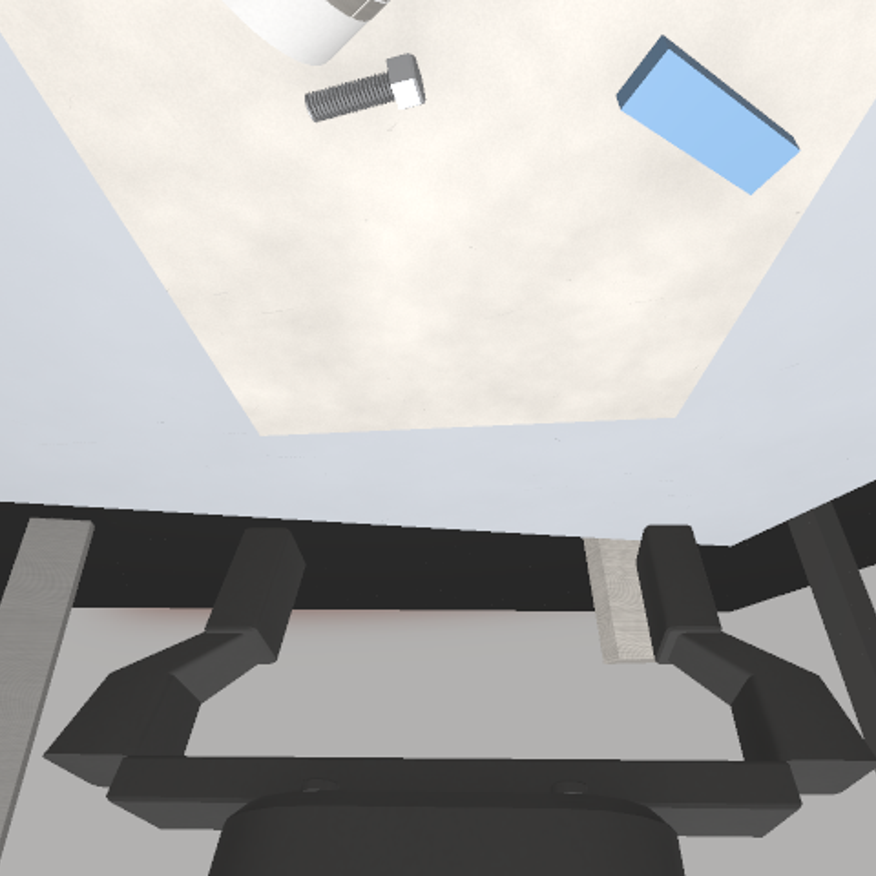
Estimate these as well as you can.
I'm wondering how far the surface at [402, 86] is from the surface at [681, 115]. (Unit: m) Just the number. 0.086
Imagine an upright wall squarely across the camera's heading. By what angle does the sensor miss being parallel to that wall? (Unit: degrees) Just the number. 29
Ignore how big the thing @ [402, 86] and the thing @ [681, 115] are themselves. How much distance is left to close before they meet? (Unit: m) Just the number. 0.059
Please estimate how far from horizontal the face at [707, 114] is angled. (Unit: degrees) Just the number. 0
